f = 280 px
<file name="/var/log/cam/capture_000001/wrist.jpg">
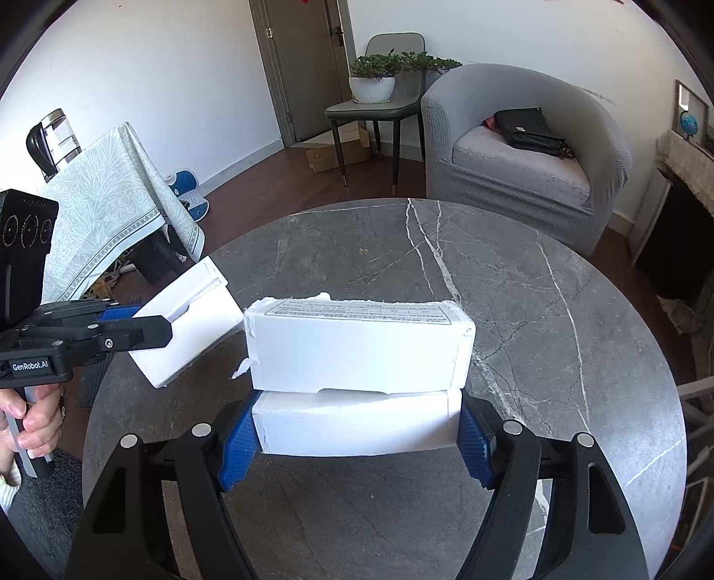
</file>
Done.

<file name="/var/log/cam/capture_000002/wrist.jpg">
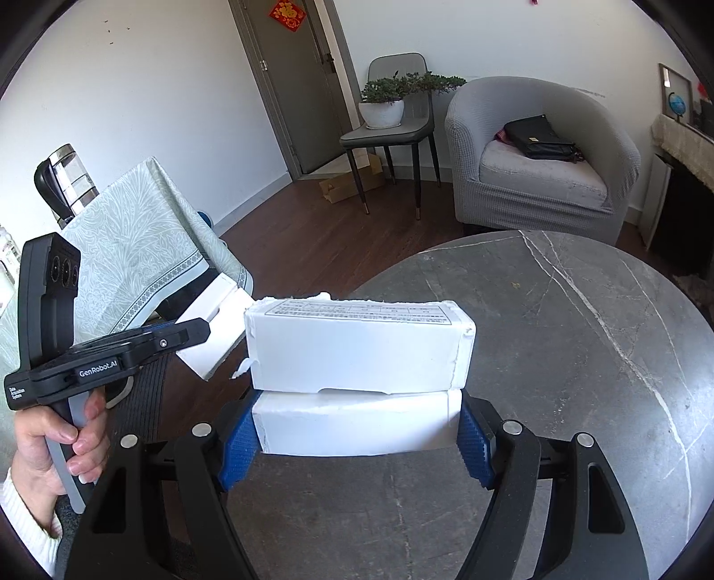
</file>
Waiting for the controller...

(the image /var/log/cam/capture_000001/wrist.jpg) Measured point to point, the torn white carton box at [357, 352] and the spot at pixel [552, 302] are 16.1 cm apart.
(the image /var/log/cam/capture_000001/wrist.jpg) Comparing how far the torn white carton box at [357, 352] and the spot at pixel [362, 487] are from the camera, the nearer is the torn white carton box at [357, 352].
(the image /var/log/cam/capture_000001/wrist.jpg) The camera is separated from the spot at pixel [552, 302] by 16.1 cm.
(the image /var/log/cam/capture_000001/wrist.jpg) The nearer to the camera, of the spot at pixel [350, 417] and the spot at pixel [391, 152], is the spot at pixel [350, 417].
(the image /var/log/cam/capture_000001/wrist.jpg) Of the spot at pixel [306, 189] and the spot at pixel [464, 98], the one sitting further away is the spot at pixel [306, 189].
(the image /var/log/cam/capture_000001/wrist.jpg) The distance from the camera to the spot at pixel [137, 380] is 16.1 cm.
